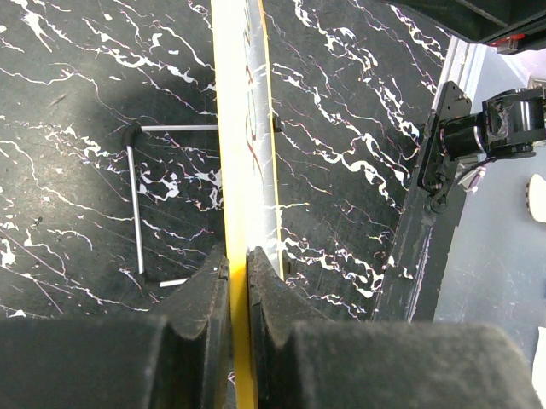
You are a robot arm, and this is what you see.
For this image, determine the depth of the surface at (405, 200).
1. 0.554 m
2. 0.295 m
1.
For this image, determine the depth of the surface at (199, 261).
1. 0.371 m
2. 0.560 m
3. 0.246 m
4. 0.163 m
1.
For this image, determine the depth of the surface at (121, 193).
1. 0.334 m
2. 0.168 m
1.
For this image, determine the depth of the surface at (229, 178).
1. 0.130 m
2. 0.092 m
1.
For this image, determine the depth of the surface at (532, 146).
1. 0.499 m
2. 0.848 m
1.
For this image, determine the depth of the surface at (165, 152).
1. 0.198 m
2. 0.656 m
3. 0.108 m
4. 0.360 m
4.
